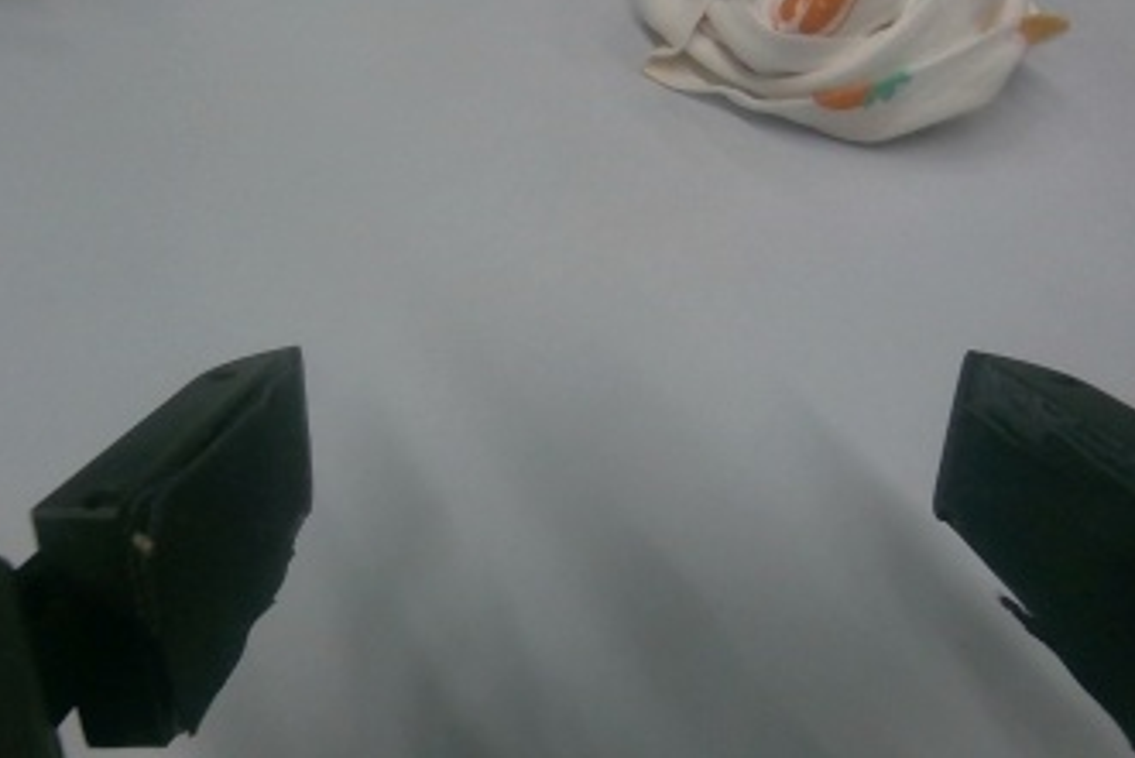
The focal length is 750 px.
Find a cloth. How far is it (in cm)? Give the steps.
Pixel: (858, 32)
Edge pixels: (660, 39), (1047, 39)
Size in pixels = 1047 − 660 = 387 px
Real size ≈ 10.8 cm
Distance = focal length × real size ÷ size in pixels = 750 × 10.8 ÷ 387 = 20.9 cm
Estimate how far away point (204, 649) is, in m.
0.068
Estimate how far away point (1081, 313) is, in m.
0.176
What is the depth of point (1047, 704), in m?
0.122
